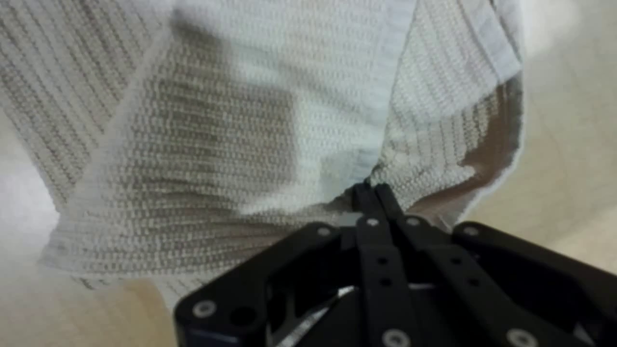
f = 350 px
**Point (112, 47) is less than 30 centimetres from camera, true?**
yes

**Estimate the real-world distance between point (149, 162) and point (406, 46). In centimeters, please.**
Best guess: 12.1 centimetres.

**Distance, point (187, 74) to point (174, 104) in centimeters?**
I get 1.3 centimetres.

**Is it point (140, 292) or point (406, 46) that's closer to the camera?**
Point (406, 46) is nearer the lens.

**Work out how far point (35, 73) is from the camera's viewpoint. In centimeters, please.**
I'd say 15.3 centimetres.

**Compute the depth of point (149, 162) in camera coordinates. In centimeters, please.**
Depth: 14.5 centimetres.

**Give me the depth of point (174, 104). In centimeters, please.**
It's about 14.5 centimetres away.

